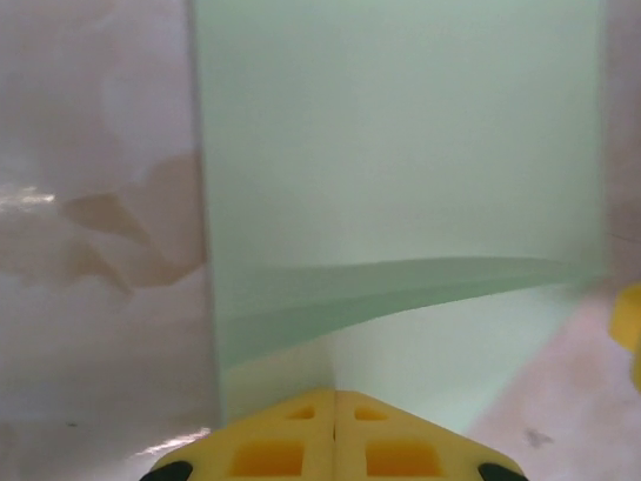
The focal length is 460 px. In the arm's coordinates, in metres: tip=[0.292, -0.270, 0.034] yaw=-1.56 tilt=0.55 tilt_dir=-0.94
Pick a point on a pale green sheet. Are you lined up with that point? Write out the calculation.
Pale green sheet: at (401, 126)
Where the gripper would land: (299, 375)
Error right in the picture ~ 0.027 m
Error up in the picture ~ 0.060 m
Picture right, in the arm's axes = (cos(yaw), sin(yaw)) = (cos(-1.56), sin(-1.56)) = (0.011, -1.000)
Picture up, in the arm's axes = (-sin(yaw), cos(yaw)) = (1.000, 0.011)
Move = error right * picture right + error up * picture up = 0.027 * (0.011, -1.000) + 0.060 * (1.000, 0.011) = (0.060, -0.026) m
Target = tip + move = (0.292, -0.270) + (0.060, -0.026) = (0.352, -0.296) m
Distance to move = sqrt(0.060**2 + (-0.026)**2) = 0.065 m
Lined up (within 0.02 m)? 0.065 >= 0.02, so no
